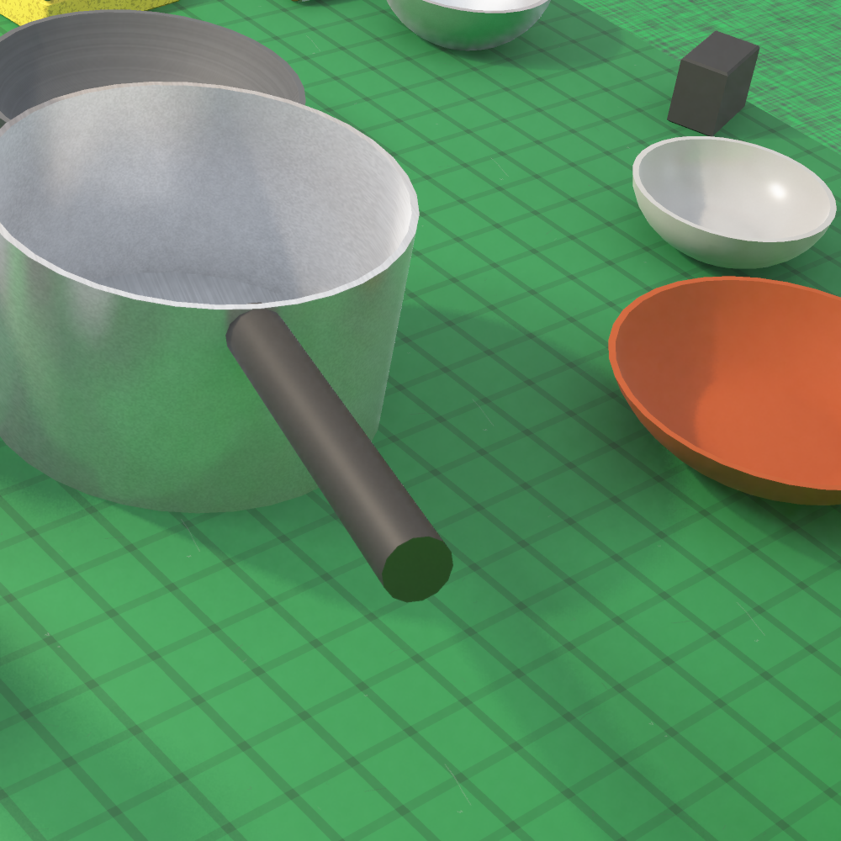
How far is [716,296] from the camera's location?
2.917 feet

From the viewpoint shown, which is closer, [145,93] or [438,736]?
[438,736]

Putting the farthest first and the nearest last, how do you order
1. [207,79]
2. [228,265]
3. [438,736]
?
1. [207,79]
2. [228,265]
3. [438,736]

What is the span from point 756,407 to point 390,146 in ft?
0.842

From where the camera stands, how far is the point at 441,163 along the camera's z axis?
1010mm

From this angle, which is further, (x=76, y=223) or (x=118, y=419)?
(x=76, y=223)

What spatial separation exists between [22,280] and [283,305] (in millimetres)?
96

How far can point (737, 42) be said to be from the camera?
108.4cm

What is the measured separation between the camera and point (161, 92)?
0.836 meters

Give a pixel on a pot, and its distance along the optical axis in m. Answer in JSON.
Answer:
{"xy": [182, 368], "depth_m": 0.721}

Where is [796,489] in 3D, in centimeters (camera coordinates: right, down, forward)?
(14.5, 2.7, 77.6)

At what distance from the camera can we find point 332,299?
2.380ft

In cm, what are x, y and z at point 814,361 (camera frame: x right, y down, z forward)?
(17.4, -2.6, 88.8)

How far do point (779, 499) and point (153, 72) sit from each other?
402 mm

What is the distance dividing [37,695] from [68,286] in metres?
0.144

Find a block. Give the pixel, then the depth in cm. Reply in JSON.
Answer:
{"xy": [712, 83], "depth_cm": 105.8}

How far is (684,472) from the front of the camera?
0.829 meters

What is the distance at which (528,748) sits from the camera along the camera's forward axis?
0.688 metres

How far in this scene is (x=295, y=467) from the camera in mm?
769
